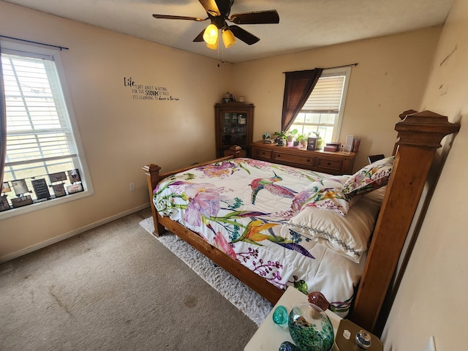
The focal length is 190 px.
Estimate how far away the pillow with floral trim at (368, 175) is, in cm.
122.6
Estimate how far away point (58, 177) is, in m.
2.24
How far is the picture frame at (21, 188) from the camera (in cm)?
200.6
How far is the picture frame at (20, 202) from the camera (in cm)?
203.1
